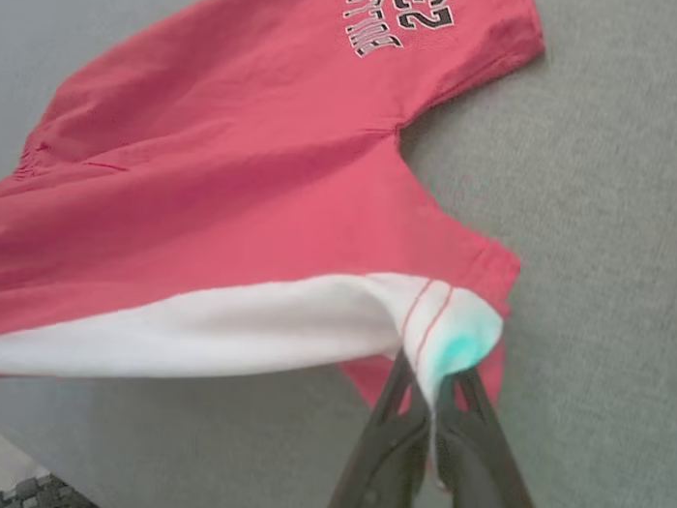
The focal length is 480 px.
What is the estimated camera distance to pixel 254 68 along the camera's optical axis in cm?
31.0

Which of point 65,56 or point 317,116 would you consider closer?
point 317,116

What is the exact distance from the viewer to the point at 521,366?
0.681 feet

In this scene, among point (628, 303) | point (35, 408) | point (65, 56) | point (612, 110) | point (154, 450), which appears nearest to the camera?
point (628, 303)

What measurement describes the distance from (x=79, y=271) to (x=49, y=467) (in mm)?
155

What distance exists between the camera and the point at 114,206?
0.891ft

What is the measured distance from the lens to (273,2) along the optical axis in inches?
12.56

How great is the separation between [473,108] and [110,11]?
358 mm

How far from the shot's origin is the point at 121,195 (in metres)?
0.27

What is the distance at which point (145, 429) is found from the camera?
29.9 centimetres

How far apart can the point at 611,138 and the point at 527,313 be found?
0.10 m

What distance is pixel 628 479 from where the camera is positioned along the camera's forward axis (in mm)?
173

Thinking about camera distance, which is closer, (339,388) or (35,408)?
(339,388)

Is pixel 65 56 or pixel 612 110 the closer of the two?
pixel 612 110

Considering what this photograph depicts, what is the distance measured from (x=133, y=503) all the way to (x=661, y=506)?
0.29 m

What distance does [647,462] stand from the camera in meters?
0.17

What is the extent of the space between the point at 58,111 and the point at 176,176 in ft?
0.32

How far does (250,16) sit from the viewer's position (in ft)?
1.04

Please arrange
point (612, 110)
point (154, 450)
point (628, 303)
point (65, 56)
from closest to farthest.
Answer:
1. point (628, 303)
2. point (612, 110)
3. point (154, 450)
4. point (65, 56)

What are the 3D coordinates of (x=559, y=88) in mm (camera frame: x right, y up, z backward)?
(120, 91, -255)

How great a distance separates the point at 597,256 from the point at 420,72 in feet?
0.47

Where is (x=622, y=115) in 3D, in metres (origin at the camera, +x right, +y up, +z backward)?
(0.145, 0.073, -0.233)

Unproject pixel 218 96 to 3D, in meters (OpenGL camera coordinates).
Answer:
(-0.069, 0.092, -0.312)
